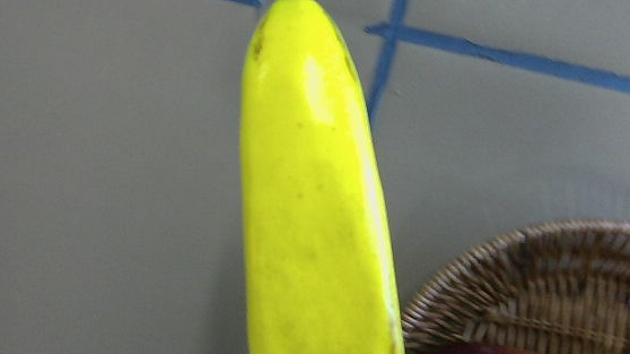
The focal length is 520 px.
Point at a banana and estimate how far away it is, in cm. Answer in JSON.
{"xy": [322, 303], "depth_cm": 11.6}
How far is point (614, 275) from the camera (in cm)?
29.0
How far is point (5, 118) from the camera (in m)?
0.380
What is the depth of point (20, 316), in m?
0.372
